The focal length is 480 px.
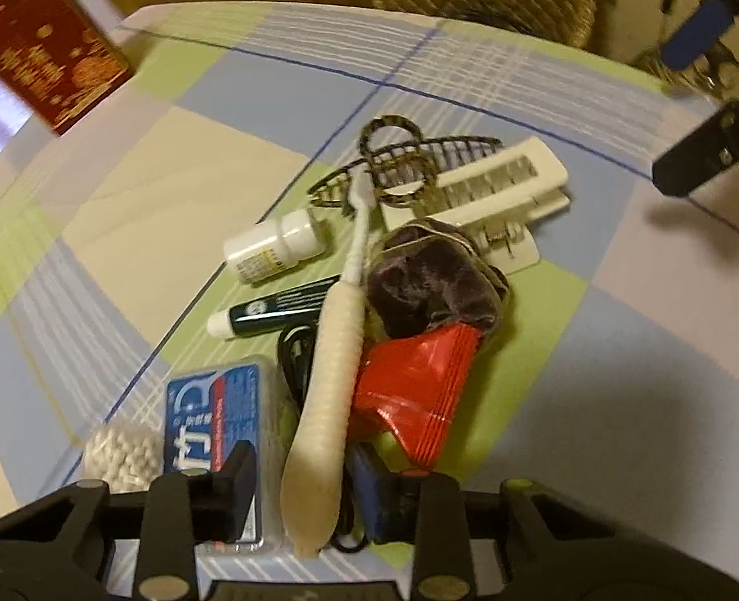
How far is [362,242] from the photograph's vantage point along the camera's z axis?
8.10 inches

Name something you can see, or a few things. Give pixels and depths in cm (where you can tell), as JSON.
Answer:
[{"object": "black cable", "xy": [296, 357]}, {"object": "cream toothbrush", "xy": [324, 402], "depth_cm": 16.3}]

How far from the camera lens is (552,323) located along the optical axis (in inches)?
7.74

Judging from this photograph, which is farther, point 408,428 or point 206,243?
point 206,243

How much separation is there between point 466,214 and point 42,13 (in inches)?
16.28

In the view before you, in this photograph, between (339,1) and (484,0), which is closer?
(484,0)

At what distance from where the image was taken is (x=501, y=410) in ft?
0.608

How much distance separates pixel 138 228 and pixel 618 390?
29.6 cm

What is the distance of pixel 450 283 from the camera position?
172mm

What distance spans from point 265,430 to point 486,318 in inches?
3.66

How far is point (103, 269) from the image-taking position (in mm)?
286

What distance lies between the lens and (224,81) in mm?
351

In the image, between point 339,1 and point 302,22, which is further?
point 339,1

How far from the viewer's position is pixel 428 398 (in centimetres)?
15.8

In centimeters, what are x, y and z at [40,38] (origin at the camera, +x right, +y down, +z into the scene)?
(-29.1, -25.4, 31.5)

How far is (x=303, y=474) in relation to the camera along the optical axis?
150 millimetres

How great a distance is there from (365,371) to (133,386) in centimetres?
14.2

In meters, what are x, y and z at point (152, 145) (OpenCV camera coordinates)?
(-0.167, -0.126, 0.336)
